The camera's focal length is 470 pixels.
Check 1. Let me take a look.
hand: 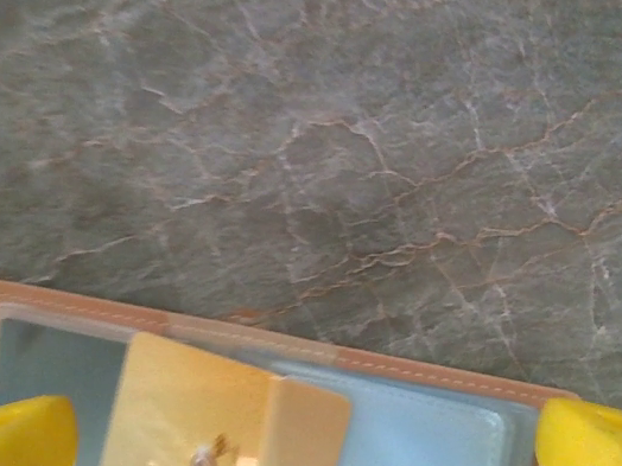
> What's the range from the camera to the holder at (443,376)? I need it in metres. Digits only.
0.112
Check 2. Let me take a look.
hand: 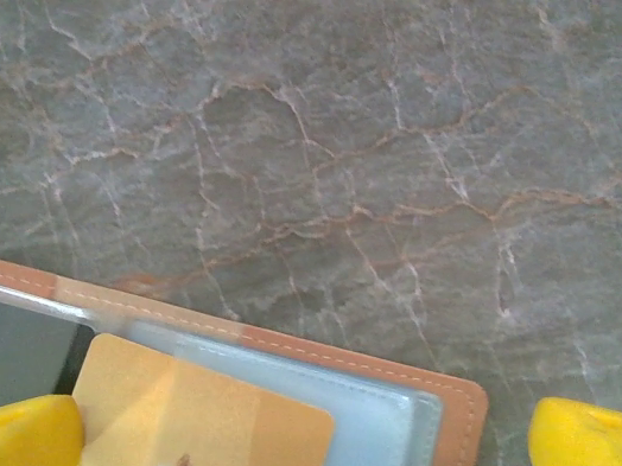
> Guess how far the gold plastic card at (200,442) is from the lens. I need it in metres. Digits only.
0.097
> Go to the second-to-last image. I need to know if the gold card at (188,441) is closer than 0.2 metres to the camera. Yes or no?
Yes.
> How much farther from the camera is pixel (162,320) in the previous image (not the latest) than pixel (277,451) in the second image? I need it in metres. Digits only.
0.022
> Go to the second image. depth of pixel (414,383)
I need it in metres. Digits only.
0.108
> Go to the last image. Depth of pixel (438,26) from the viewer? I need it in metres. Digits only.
0.117
